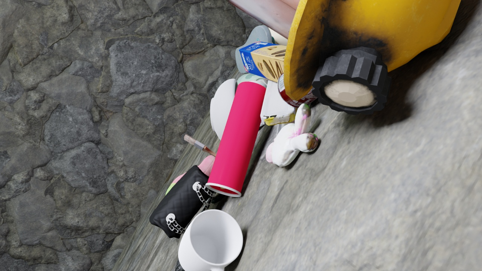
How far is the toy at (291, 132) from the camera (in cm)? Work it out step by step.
Edges: (310, 109), (267, 161)
Physical span across the view: about 10.1 cm
Span in the image = sqrt((310 - 267)^2 + (161 - 109)^2) = 67 px
Focal length: about 350 px
Distance = focal length * physical span / span in the image = 350 * 10.1 / 67 = 52.8 cm
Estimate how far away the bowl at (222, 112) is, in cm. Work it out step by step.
Edges: (235, 78), (217, 136)
Physical span across the view: about 15.3 cm
Span in the image = sqrt((235 - 217)^2 + (136 - 78)^2) = 61 px
Distance = focal length * physical span / span in the image = 350 * 15.3 / 61 = 87.8 cm
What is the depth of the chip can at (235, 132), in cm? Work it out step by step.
Edges: (257, 83), (222, 193)
Physical span across the view: about 22.8 cm
Span in the image = sqrt((257 - 222)^2 + (193 - 83)^2) = 115 px
Distance = focal length * physical span / span in the image = 350 * 22.8 / 115 = 69.4 cm
